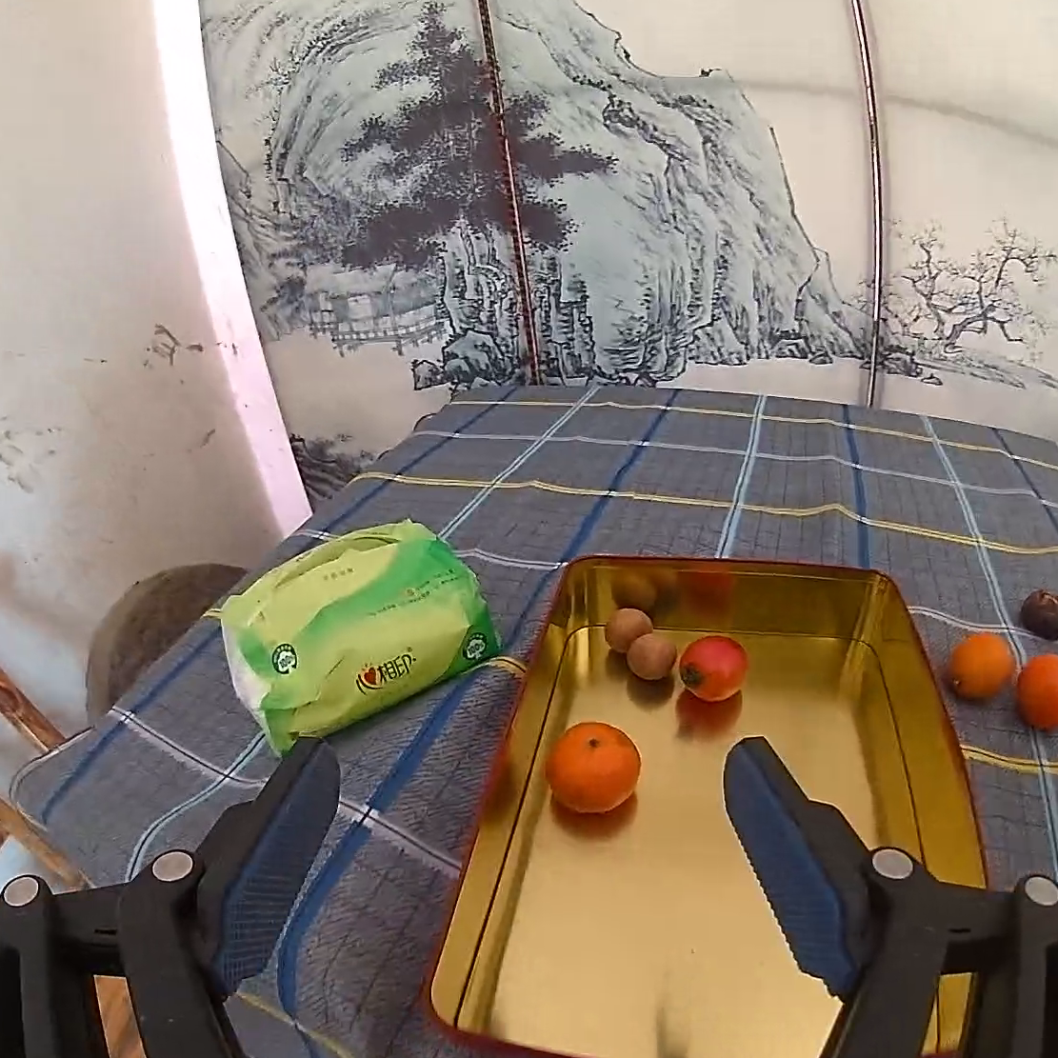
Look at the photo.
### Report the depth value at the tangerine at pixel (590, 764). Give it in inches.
Approx. 8.8 in

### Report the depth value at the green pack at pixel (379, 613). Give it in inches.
Approx. 11.1 in

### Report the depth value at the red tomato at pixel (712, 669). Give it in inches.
Approx. 10.3 in

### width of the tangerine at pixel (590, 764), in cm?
Approx. 3.7 cm

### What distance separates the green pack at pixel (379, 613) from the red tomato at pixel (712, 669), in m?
Approx. 0.162 m

